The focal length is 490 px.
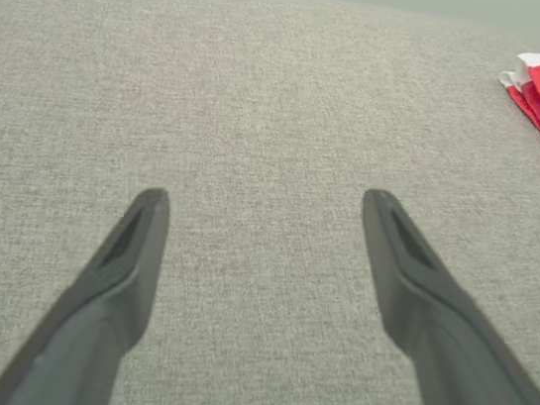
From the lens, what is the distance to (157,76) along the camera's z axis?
0.872ft

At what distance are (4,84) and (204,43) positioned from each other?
12.4 centimetres

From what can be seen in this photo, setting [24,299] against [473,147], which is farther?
[473,147]

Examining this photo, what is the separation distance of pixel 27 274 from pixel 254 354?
0.281ft

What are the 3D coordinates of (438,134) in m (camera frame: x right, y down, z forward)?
(0.096, -0.040, 0.279)

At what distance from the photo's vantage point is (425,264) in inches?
3.32

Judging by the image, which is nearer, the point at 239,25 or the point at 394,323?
the point at 394,323

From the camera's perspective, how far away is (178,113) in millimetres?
246

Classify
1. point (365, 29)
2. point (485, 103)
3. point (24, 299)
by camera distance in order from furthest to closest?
point (365, 29), point (485, 103), point (24, 299)

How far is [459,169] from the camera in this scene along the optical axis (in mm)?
260

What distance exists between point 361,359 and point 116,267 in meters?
0.12

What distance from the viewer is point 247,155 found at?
0.23m

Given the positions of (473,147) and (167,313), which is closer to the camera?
(167,313)

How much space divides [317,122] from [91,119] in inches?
4.64

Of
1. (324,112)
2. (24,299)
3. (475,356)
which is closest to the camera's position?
(475,356)

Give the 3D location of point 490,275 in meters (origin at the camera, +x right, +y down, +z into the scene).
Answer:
(0.096, 0.032, 0.215)

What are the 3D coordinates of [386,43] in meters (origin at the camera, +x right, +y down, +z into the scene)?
(0.089, -0.122, 0.366)

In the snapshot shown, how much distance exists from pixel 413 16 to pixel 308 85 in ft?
0.70

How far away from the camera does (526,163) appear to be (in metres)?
0.28

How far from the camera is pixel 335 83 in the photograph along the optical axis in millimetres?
298

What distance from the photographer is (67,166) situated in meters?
0.21

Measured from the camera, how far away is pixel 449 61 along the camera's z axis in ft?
1.18

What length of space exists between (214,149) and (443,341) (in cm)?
17.5
